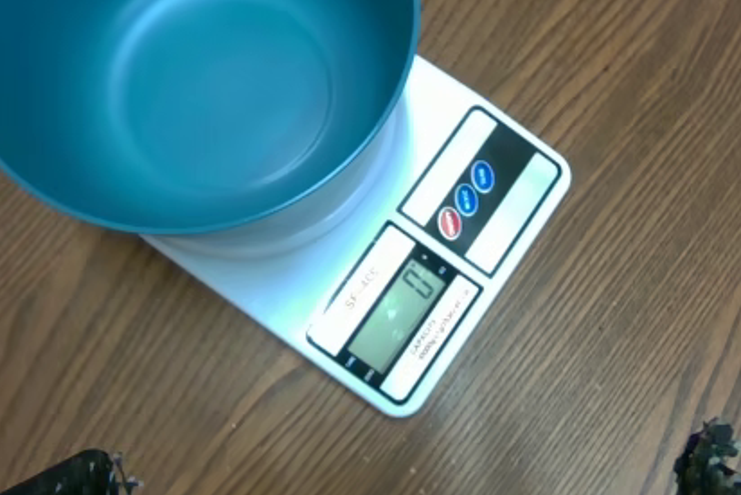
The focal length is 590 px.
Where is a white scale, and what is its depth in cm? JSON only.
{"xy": [369, 274], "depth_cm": 27.1}
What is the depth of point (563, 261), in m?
0.296
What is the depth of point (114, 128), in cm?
25.8
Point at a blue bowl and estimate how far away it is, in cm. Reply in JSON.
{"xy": [177, 80], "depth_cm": 26.7}
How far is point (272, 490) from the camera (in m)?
0.272
